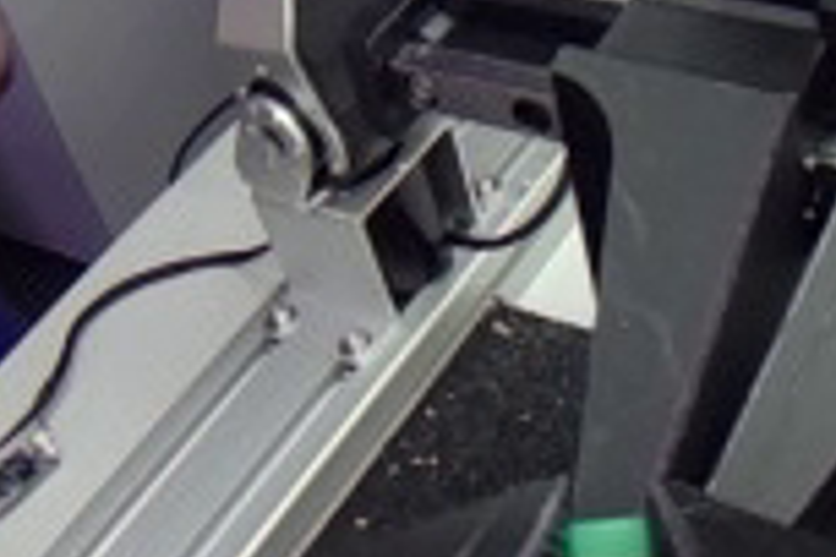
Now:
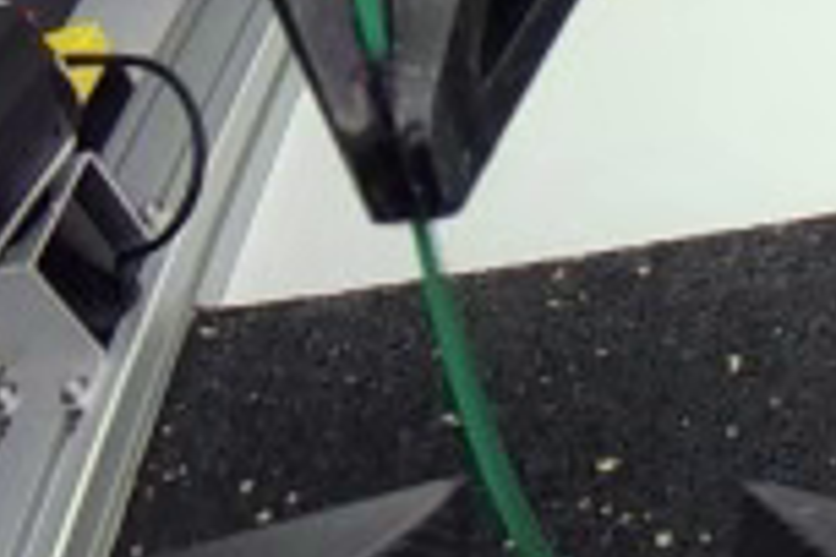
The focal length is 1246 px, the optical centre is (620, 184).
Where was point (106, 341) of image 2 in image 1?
[401, 304]
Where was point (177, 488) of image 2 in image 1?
[422, 477]
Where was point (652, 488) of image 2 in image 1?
out of view
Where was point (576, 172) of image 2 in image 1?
out of view
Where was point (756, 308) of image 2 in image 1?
out of view
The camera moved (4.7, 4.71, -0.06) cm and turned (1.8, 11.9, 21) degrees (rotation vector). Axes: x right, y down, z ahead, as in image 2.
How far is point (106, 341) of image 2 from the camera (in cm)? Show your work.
Match in image 1: (401, 304)
Lens distortion: too large to triangulate
Depth ≈ 46.9 cm
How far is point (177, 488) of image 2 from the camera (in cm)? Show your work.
Match in image 1: (422, 477)
Lens distortion: too large to triangulate
Depth ≈ 43.6 cm
